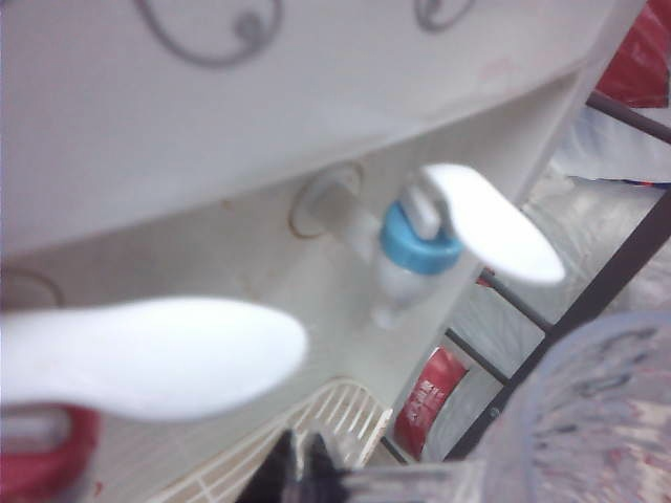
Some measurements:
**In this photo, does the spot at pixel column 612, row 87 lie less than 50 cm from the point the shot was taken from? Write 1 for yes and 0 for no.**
1

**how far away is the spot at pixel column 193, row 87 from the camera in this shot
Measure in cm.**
Around 6.0 cm

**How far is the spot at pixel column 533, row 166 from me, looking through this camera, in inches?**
Around 6.9 in

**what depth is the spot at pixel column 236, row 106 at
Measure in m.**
Around 0.066 m

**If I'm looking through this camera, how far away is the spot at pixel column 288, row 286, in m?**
Around 0.193 m

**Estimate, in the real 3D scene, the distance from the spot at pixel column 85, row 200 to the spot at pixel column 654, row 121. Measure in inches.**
Around 15.3 in

